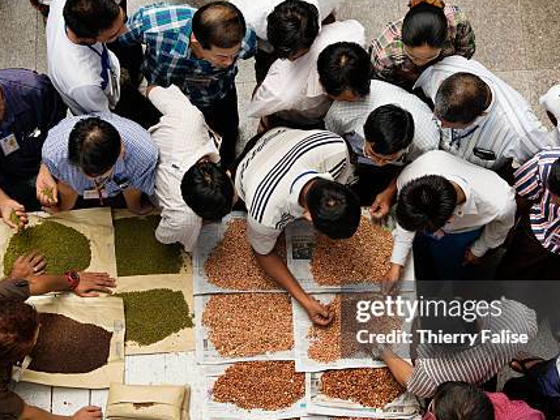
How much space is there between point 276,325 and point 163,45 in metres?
1.16

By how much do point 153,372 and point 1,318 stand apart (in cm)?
62

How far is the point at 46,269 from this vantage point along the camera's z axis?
307cm

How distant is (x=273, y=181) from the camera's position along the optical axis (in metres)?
2.73

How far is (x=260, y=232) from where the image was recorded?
2.87 metres

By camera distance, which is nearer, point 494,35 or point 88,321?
point 88,321

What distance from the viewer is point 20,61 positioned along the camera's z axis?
13.1ft

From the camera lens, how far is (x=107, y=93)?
9.96 ft

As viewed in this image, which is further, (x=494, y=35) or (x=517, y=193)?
(x=494, y=35)

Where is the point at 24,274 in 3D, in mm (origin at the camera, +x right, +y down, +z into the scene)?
(-987, 249, 3006)

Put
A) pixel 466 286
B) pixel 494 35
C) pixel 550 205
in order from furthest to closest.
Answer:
1. pixel 494 35
2. pixel 466 286
3. pixel 550 205

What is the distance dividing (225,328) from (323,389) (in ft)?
1.43

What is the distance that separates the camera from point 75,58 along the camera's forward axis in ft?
9.44

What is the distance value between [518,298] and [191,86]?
1641mm

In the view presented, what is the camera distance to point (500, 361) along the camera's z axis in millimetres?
2855

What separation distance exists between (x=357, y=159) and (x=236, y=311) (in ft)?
2.45

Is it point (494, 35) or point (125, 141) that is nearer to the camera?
point (125, 141)

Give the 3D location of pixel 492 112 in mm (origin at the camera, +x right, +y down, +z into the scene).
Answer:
(770, -351, 2859)

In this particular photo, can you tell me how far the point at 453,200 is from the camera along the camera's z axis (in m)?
2.64

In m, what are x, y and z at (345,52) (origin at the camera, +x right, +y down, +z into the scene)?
(0.23, -0.55, 2.78)

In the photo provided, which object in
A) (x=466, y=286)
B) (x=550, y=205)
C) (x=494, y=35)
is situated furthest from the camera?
(x=494, y=35)

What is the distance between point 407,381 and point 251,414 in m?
0.58

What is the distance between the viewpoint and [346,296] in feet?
9.93
